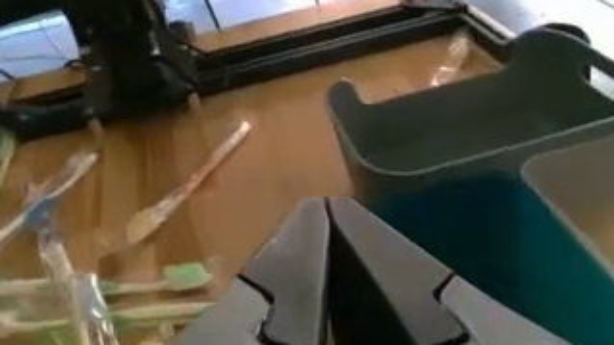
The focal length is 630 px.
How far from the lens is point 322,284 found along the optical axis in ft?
0.244

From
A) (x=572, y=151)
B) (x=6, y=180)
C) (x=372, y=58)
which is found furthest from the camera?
(x=372, y=58)

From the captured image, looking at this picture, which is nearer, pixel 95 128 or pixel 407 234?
pixel 407 234

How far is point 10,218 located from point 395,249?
1.724ft

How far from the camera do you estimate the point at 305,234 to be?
8.8cm

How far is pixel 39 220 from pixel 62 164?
90 mm

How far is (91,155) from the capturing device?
604 millimetres

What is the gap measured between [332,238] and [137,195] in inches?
18.71

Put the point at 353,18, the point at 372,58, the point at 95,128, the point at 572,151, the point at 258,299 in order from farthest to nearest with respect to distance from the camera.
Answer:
the point at 353,18 → the point at 372,58 → the point at 95,128 → the point at 572,151 → the point at 258,299

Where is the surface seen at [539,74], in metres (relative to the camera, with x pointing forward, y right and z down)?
(0.514, 0.189, -0.081)

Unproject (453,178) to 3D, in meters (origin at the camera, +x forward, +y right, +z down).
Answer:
(0.389, 0.089, 0.003)

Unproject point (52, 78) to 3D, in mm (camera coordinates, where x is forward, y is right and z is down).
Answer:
(755, -318, -118)

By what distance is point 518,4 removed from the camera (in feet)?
9.285

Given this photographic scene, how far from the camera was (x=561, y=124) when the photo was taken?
512mm

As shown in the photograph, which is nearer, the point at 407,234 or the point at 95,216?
the point at 407,234

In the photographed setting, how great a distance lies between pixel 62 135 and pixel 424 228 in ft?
1.364

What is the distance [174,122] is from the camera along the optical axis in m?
0.635

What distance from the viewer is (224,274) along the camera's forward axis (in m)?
0.449

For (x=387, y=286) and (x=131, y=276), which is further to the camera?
(x=131, y=276)

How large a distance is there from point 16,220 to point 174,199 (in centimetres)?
13.3

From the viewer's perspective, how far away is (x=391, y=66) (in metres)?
0.663

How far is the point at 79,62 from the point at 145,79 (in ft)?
0.656

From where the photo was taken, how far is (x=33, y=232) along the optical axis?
0.508 metres
